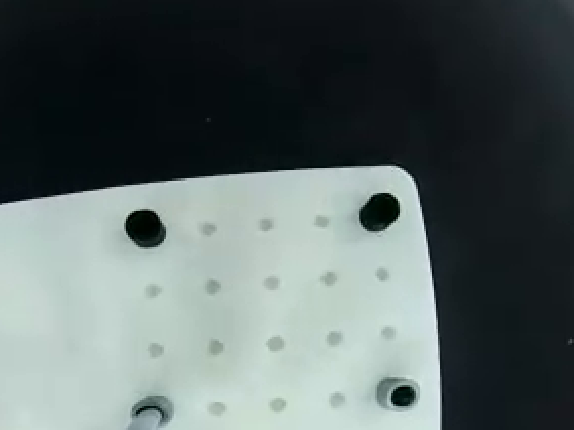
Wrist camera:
Camera distance of the spot at x=343, y=325?
Answer: 13.9 cm
Q: distance between the spot at x=65, y=47 and the spot at x=491, y=364?
Answer: 22.4 cm
Give me the depth of the spot at x=211, y=244.
Answer: 14.3 cm
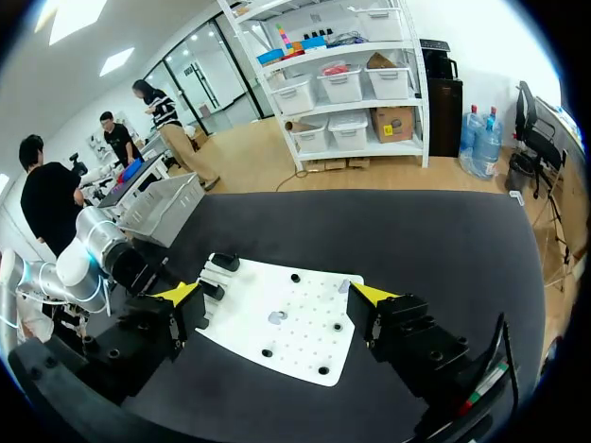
Camera distance of the spot at x=345, y=78?
Answer: 102.7 cm
Q: distance between the spot at x=352, y=279 and the spot at x=344, y=349?
Answer: 10.0 cm
Give me the depth of the spot at x=352, y=279.
Answer: 26.5 cm
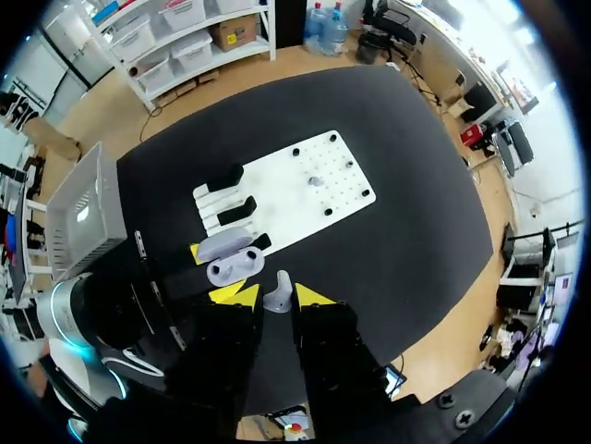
Camera distance of the spot at x=165, y=132?
Answer: 35.5 cm
Q: distance between the spot at x=122, y=152 and the spot at x=156, y=196?
Answer: 146.8 cm
Give me the depth of the spot at x=131, y=178.
Answer: 33.5 cm
